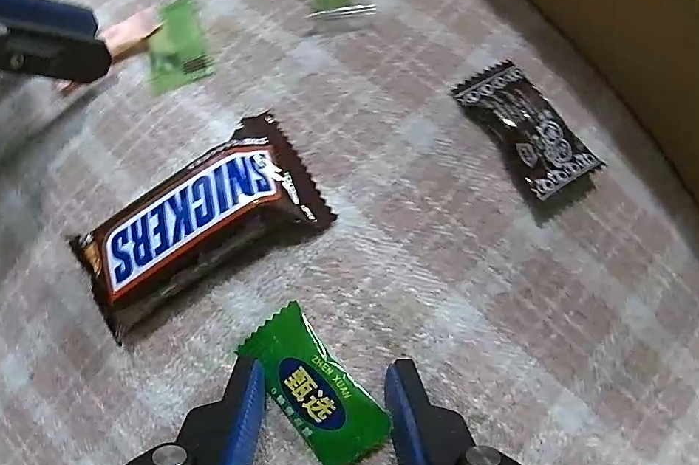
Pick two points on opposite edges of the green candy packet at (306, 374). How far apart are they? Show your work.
True span ≈ 4.8 cm
Edge pixels: (267, 320), (365, 456)
Span in the image = √((365 - 267)² + (456 - 320)²) = 168 px
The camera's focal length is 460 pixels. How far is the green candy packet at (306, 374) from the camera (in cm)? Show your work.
Distance = focal length × true span / span in the image = 460 × 4.8 / 168 = 13.1 cm
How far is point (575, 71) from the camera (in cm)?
14.1
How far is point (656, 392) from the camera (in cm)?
11.5
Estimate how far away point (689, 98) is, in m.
0.102
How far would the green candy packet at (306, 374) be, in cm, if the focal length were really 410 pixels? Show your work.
Distance = focal length × true span / span in the image = 410 × 4.8 / 168 = 11.7 cm
